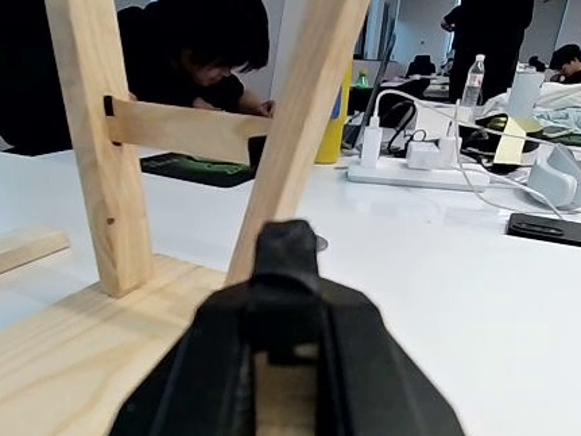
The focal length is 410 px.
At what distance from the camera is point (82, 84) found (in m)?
0.239

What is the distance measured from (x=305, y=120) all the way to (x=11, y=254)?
0.273 meters

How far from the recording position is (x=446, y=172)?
0.632m

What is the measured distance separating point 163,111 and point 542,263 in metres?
0.321

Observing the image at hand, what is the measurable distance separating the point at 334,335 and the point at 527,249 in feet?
1.230

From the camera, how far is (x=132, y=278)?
10.60 inches

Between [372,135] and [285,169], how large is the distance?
1.680 ft

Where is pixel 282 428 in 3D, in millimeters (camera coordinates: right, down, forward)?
(-2, 42, 77)

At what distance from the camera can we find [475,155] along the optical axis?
2.688ft

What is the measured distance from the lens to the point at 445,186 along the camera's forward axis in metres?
0.575

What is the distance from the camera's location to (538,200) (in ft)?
1.795

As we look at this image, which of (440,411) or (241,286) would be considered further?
(241,286)

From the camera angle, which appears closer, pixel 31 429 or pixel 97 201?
pixel 31 429

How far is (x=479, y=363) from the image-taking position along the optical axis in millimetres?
224

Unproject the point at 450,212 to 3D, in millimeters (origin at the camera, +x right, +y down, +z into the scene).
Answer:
(178, -5, 470)

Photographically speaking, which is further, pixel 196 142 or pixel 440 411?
pixel 196 142

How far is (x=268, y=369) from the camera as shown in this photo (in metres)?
0.074

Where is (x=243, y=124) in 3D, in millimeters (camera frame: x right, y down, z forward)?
(-24, -47, 218)

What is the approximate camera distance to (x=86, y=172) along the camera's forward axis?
249mm

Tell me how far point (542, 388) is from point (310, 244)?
0.191 meters

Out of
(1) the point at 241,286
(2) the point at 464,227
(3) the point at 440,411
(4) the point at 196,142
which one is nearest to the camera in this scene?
(3) the point at 440,411

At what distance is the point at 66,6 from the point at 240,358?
24.3 cm

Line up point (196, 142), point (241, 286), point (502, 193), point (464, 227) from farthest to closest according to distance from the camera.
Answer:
point (502, 193) → point (464, 227) → point (196, 142) → point (241, 286)
